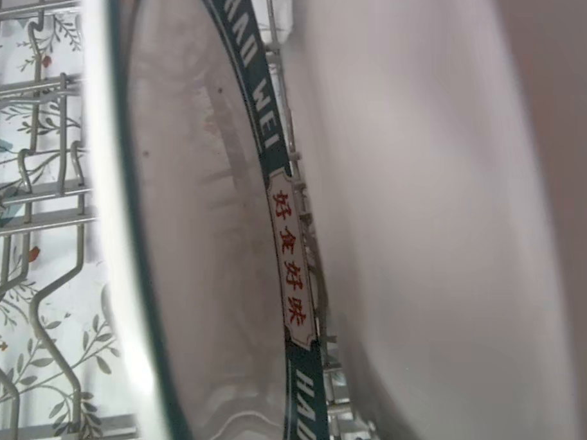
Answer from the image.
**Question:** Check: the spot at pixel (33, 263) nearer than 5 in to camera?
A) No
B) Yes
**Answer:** A)

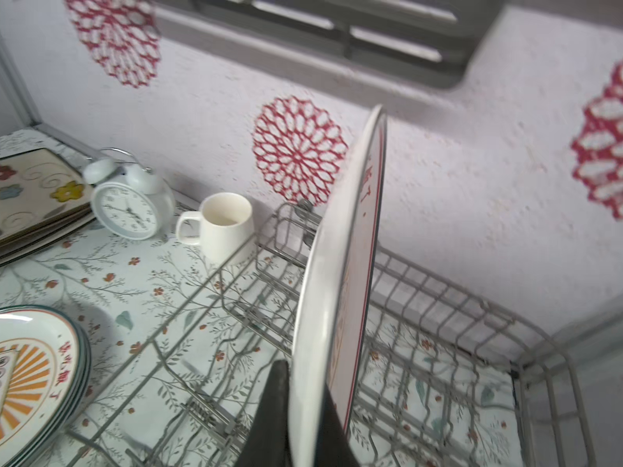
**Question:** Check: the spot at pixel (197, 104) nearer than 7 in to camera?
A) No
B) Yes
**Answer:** A)

